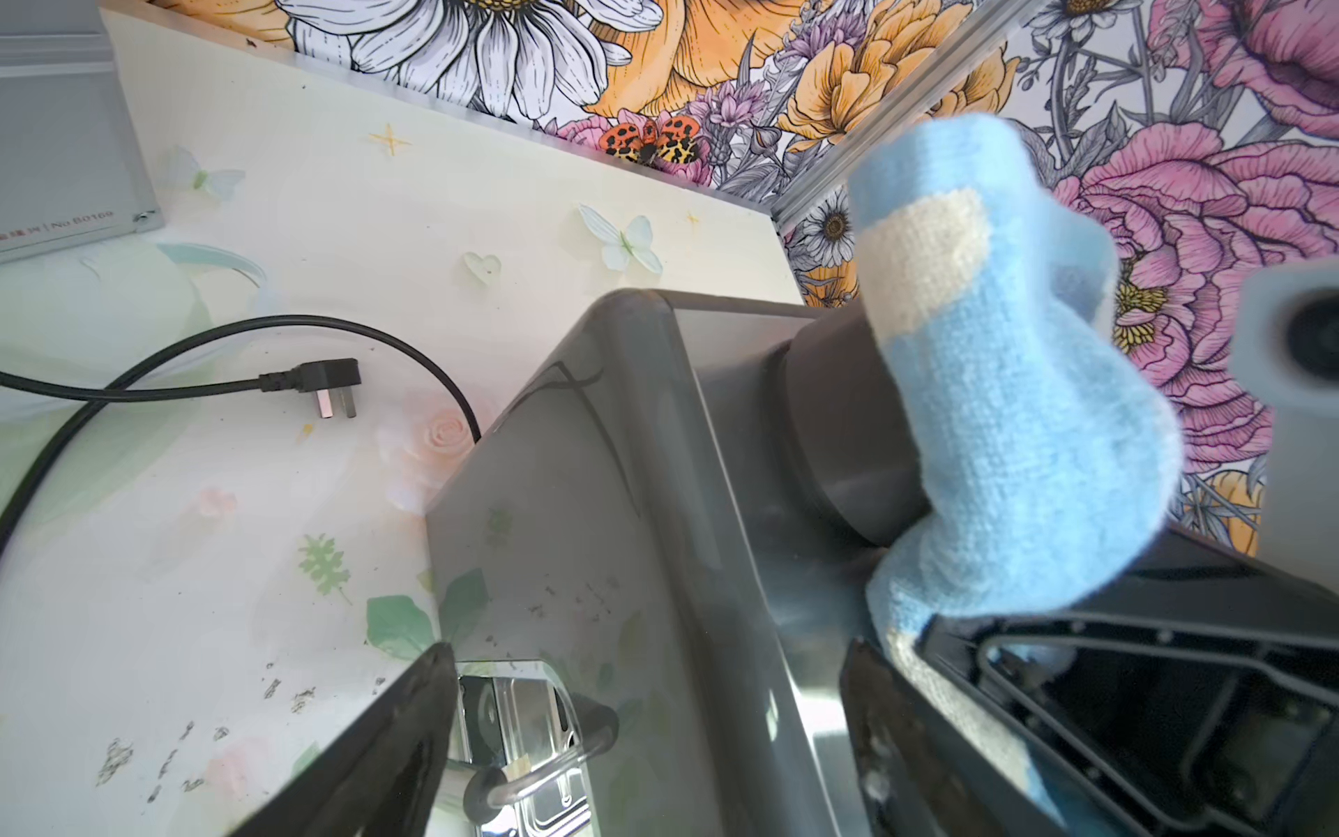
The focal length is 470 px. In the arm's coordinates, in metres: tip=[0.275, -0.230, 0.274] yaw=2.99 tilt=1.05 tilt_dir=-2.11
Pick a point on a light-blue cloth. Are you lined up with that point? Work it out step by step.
Light-blue cloth: at (1048, 437)
Where the gripper would land if it went straight down: (419, 663)
Gap right in the image ~ 0.047 m
Gap up in the image ~ 0.037 m
Image right, in the arm's axes = (cos(yaw), sin(yaw)) = (cos(2.99), sin(2.99)) = (-0.989, 0.151)
Image up, in the arm's axes = (-sin(yaw), cos(yaw)) = (-0.151, -0.989)
Move = gap right * image right + gap up * image up = 0.047 * (-0.989, 0.151) + 0.037 * (-0.151, -0.989) = (-0.052, -0.029) m
Target = tip + move = (0.275, -0.230) + (-0.052, -0.029) = (0.223, -0.259) m
Distance to move = sqrt((-0.052)**2 + (-0.029)**2) = 0.060 m
Lined up (within 0.02 m)? 0.060 >= 0.02, so no
